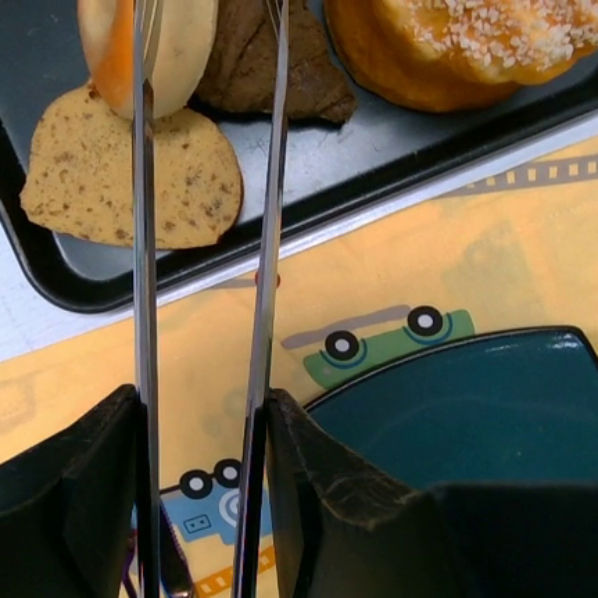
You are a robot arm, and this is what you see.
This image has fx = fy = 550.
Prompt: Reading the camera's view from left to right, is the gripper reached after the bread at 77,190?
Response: Yes

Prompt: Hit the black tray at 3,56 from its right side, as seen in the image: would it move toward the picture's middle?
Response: No

